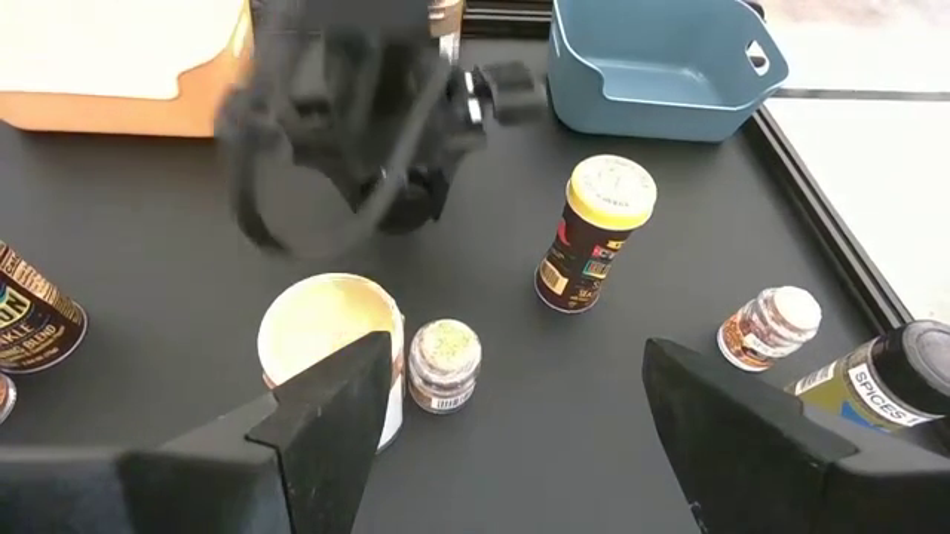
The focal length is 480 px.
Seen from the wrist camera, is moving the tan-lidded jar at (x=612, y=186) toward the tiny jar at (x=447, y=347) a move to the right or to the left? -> left
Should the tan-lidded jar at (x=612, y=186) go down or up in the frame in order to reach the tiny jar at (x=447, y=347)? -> down
